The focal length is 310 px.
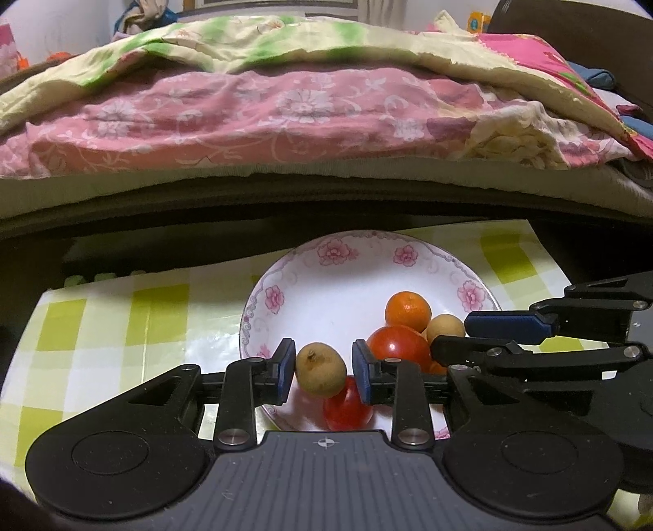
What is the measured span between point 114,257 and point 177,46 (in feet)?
0.664

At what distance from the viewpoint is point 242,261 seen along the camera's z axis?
25.4cm

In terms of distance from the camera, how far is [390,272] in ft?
0.786

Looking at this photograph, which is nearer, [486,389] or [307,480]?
[307,480]

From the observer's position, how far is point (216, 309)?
0.224m

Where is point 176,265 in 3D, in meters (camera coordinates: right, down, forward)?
(-0.137, -0.009, 0.257)

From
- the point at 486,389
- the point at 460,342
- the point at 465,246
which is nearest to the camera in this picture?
the point at 486,389

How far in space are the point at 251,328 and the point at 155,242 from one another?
0.443ft

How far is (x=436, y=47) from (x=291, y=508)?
365mm

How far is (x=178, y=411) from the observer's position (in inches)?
2.63

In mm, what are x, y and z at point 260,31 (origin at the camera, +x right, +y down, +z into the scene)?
(-67, -250, 233)

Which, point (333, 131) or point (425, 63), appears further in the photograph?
point (425, 63)

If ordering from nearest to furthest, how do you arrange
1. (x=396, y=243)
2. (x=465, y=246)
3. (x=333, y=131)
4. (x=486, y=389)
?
(x=486, y=389) < (x=333, y=131) < (x=396, y=243) < (x=465, y=246)

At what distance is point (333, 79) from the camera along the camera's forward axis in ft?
0.669

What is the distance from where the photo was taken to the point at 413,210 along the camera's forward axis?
0.853 ft

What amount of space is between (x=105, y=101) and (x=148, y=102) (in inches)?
2.09

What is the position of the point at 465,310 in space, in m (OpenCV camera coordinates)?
(0.104, 0.026, 0.211)

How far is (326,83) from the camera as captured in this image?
0.202 metres

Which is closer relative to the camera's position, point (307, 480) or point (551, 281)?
point (307, 480)

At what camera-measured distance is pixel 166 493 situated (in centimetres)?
4.0

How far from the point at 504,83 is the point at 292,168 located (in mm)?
241

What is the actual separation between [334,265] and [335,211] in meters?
0.049

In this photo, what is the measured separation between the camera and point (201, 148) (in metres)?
0.176
